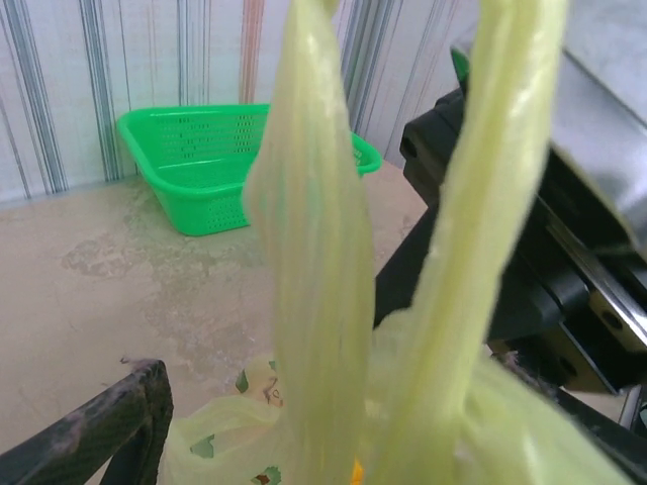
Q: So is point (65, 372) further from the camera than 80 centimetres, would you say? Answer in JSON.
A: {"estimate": false}
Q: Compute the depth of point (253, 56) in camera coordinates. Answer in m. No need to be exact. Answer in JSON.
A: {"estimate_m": 0.73}
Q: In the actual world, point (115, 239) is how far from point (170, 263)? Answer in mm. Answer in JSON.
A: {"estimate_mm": 85}
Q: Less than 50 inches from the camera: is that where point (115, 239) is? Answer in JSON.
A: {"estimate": true}
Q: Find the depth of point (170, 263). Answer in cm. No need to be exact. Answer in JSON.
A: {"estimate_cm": 50}
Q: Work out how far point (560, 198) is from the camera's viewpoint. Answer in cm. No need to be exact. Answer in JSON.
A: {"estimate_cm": 9}
